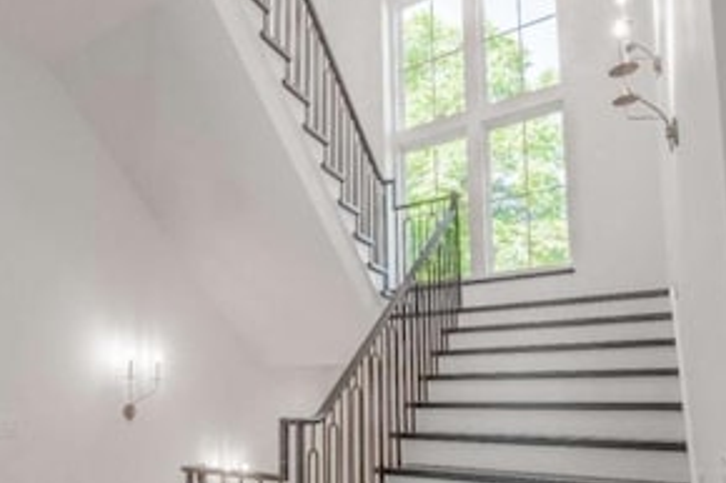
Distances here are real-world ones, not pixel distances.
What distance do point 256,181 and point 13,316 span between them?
1783mm

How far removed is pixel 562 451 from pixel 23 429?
2.99 meters

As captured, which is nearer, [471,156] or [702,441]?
[702,441]

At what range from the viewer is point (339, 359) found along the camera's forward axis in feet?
16.3

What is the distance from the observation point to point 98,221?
3826mm

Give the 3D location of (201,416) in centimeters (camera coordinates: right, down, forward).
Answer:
(-139, 150, 456)

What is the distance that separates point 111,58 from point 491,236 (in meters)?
4.25

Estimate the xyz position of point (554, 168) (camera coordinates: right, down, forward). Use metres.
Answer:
(1.80, -0.62, 6.55)

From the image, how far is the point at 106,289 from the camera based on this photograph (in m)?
3.77

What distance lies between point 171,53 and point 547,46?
4534 mm

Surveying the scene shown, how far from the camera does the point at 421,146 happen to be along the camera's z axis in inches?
287

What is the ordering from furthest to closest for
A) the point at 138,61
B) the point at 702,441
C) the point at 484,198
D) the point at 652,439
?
the point at 484,198 → the point at 138,61 → the point at 652,439 → the point at 702,441

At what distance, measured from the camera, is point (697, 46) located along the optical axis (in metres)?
1.54

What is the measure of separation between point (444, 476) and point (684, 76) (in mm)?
2045

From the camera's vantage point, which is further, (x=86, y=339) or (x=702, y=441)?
(x=86, y=339)

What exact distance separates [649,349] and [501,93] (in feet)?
12.9

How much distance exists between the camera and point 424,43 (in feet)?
25.2

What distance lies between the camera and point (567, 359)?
3922 millimetres

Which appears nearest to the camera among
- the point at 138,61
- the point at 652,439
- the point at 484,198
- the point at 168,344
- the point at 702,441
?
the point at 702,441

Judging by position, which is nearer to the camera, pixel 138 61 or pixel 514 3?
pixel 138 61

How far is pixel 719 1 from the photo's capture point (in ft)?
4.15

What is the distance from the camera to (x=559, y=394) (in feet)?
11.8

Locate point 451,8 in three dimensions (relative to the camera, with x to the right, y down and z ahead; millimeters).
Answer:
(868, -2548, 7655)
